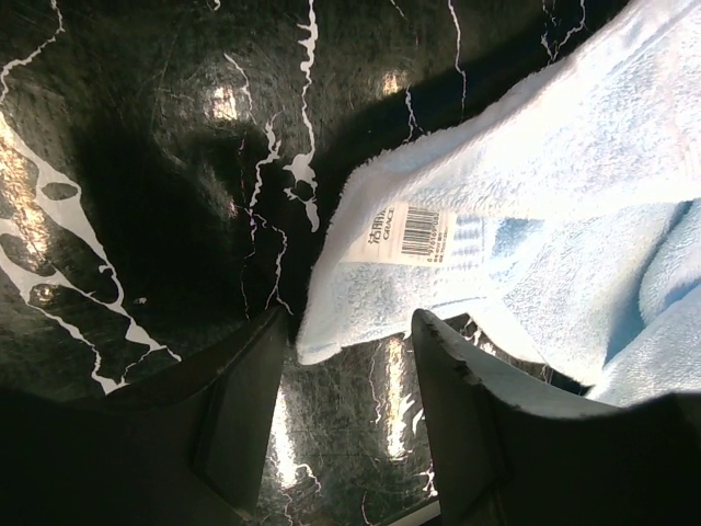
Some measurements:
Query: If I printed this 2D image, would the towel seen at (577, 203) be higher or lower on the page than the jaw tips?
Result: Higher.
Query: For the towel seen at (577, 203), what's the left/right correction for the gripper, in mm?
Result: Right by 81 mm.
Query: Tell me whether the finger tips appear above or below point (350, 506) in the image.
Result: Above.
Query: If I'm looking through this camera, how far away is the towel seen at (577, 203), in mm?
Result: About 149 mm.
